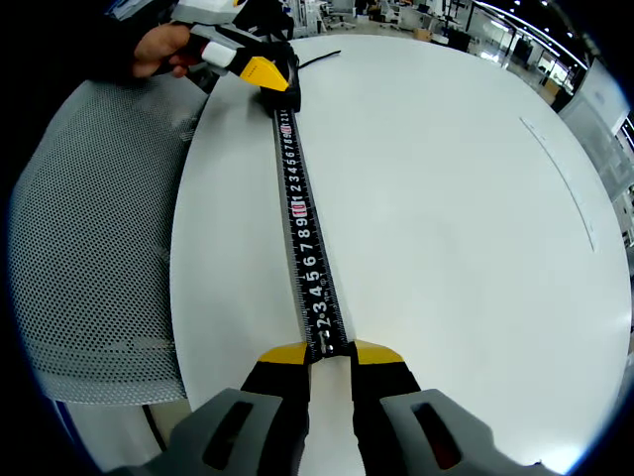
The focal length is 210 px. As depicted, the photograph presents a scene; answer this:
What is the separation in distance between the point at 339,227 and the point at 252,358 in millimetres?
115

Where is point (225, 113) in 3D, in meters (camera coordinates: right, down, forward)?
(-0.138, -0.182, 0.227)

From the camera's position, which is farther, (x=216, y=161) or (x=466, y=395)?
(x=216, y=161)

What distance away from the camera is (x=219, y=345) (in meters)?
0.129

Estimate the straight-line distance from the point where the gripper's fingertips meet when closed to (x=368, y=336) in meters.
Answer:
0.025

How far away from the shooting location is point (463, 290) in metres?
0.134

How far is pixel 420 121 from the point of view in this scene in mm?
200

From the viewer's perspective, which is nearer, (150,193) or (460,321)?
(460,321)

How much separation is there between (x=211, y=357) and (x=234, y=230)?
0.103 meters

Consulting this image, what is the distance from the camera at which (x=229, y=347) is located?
129mm

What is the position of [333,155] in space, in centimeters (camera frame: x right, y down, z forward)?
(0.8, -8.3, 18.2)

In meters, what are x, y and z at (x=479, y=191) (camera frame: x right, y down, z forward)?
(0.155, -0.053, 0.163)

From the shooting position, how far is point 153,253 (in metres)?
0.159

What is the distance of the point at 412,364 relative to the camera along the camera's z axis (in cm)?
11.9

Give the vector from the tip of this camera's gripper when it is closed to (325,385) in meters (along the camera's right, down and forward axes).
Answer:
(-0.003, 0.032, -0.008)

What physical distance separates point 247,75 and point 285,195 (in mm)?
135

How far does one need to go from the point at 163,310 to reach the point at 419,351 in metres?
0.217

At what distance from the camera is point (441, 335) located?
0.124 m

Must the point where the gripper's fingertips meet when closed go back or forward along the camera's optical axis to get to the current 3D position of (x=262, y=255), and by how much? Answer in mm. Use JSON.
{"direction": "forward", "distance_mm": 26}

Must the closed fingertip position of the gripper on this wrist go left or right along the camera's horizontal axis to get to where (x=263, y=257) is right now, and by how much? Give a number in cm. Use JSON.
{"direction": "left", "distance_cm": 5.0}

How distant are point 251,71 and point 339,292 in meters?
0.215

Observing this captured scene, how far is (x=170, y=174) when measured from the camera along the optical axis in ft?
0.670

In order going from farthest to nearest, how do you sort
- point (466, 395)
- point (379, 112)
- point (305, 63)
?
point (305, 63)
point (379, 112)
point (466, 395)

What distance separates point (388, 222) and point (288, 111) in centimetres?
16.4

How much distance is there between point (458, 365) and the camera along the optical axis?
0.114 meters

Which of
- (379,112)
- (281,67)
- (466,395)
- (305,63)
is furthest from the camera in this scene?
(305,63)

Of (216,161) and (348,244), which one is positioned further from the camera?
(216,161)
